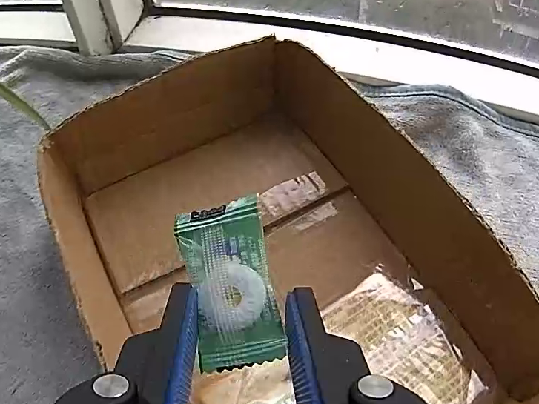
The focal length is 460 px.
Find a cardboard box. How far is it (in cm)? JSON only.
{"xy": [260, 115], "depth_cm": 31.2}
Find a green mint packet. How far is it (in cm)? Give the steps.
Pixel: (223, 245)
Endpoints: (214, 207), (245, 365)
Size in the image = √((245 - 214)² + (365 - 207)²) = 161 px
Real size ≈ 4.4 cm
Depth = focal length × real size / size in the image = 460 × 4.4 / 161 = 12.6 cm
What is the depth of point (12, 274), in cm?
26.1
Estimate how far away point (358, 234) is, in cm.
25.7
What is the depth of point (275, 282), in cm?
24.3
